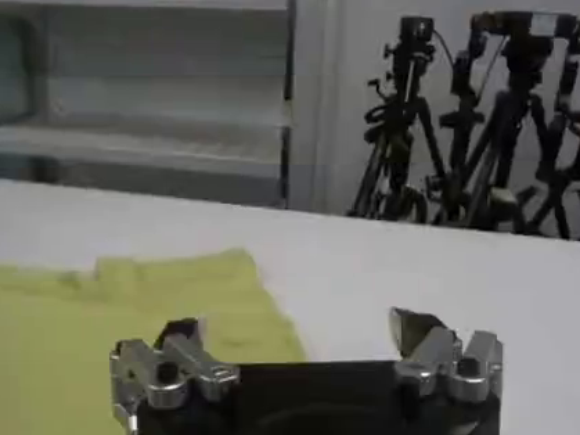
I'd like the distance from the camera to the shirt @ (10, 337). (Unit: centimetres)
Around 34.6cm
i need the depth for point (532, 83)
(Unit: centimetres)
Around 106.4cm
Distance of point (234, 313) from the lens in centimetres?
Around 39.0cm
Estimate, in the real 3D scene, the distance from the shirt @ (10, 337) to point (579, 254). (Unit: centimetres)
Around 58.8cm
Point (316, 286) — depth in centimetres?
Around 44.3cm
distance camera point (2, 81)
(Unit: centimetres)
Around 137.2cm
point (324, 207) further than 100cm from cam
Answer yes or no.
Yes
